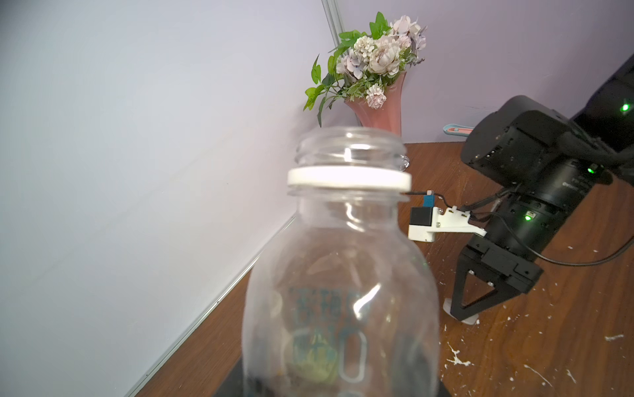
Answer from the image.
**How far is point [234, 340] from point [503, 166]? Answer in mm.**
around 528 mm

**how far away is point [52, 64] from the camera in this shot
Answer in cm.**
around 34.0 cm

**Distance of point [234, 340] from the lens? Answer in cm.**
around 47.4 cm

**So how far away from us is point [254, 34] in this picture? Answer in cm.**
around 52.1 cm

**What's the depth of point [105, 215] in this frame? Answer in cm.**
around 42.0 cm

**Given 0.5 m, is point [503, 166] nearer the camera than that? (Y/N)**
Y

